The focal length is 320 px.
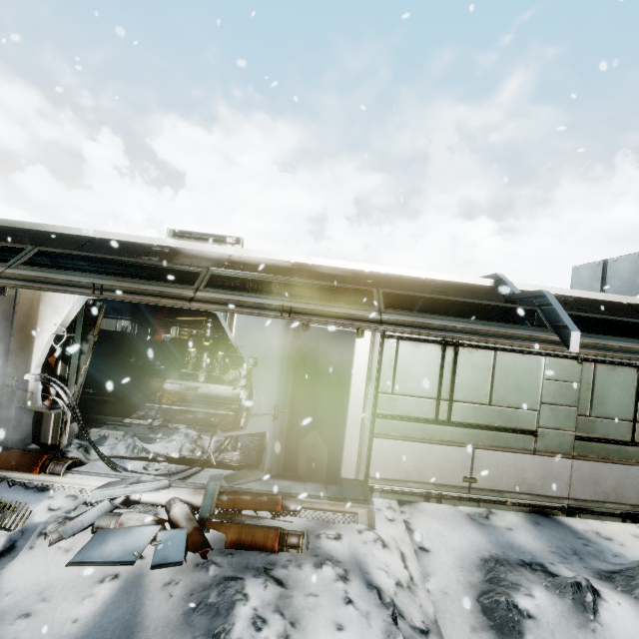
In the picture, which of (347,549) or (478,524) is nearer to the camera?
(347,549)

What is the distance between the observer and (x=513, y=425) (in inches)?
225

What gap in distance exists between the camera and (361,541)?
14.4 feet

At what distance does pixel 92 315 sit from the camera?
583 cm

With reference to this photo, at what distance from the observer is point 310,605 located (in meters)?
3.09

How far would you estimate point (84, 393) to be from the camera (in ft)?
34.4

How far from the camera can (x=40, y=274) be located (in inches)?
239

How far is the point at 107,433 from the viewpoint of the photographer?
20.9 feet

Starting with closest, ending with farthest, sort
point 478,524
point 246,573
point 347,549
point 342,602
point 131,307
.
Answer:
point 342,602 < point 246,573 < point 347,549 < point 478,524 < point 131,307

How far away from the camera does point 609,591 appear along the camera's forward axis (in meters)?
3.79

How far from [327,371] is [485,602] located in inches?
142

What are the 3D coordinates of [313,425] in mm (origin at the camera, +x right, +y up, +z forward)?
(-117, -1914, 5750)

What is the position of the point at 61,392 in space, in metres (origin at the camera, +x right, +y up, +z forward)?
(-4.06, -1.16, 5.03)

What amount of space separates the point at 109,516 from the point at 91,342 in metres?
3.15

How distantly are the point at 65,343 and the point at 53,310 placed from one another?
2.79 ft

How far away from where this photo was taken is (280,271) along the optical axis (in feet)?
26.3

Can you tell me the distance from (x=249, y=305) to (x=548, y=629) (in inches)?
230

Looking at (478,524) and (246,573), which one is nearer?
(246,573)

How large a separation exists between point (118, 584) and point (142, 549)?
362 mm

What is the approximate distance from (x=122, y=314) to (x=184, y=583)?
42.4ft

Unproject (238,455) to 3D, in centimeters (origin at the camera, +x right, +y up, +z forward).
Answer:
(-156, -261, 612)

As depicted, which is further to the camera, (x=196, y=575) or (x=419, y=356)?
(x=419, y=356)

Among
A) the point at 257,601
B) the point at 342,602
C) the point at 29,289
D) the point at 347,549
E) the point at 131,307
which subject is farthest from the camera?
the point at 131,307
